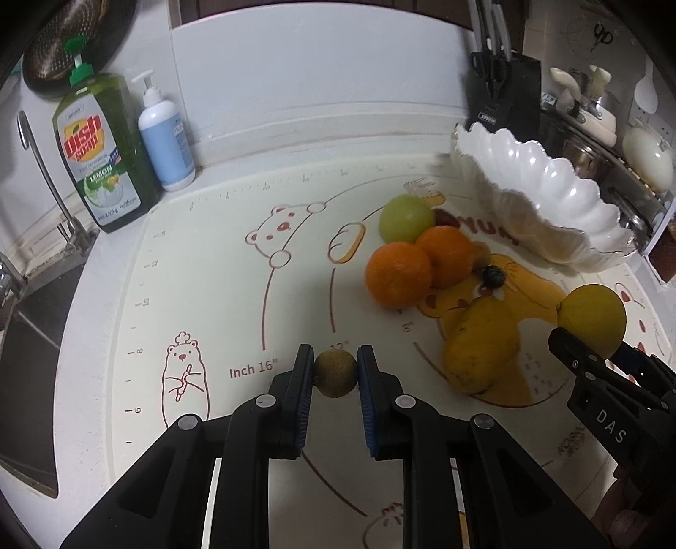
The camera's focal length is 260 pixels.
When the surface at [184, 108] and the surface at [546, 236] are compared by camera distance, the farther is the surface at [184, 108].
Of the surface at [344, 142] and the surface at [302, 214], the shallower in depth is the surface at [302, 214].
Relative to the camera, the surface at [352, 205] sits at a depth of 26.4cm.
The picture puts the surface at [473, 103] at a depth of 36.3cm.
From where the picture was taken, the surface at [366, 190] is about 28.2cm away.
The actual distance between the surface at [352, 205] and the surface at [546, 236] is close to 19.6cm.
